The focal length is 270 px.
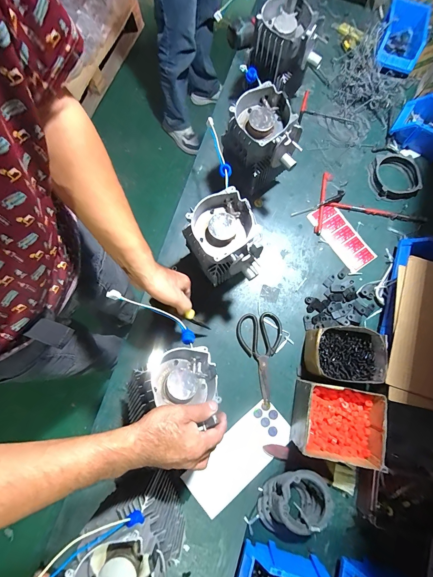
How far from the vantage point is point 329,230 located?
0.70m

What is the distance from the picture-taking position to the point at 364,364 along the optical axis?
1.861 feet

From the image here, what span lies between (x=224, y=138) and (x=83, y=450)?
2.037 ft

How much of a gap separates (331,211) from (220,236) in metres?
0.38

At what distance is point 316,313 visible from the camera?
0.64m

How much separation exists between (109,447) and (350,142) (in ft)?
2.91

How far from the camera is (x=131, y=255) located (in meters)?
0.43

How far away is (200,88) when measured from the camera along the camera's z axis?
147.5 cm

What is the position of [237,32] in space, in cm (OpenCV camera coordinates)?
(6.2, -72.9, 78.3)

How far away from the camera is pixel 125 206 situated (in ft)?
1.35

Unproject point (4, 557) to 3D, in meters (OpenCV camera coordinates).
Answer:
(-0.841, 1.075, 1.112)

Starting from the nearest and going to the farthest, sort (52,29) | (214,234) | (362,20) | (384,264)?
1. (52,29)
2. (214,234)
3. (384,264)
4. (362,20)

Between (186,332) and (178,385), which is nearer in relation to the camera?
(178,385)

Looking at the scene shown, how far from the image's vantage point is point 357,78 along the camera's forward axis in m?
0.75

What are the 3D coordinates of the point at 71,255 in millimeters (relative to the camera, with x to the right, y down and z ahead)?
(-249, -56, 485)

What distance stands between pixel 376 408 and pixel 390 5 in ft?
3.63

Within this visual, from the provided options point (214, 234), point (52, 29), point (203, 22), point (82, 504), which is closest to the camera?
point (52, 29)

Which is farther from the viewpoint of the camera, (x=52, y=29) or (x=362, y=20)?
(x=362, y=20)

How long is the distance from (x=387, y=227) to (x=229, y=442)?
26.07 inches

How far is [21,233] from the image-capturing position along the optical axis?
0.28m

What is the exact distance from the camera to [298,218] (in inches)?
27.52

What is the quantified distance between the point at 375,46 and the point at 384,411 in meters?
0.95

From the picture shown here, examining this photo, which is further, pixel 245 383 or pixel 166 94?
pixel 166 94
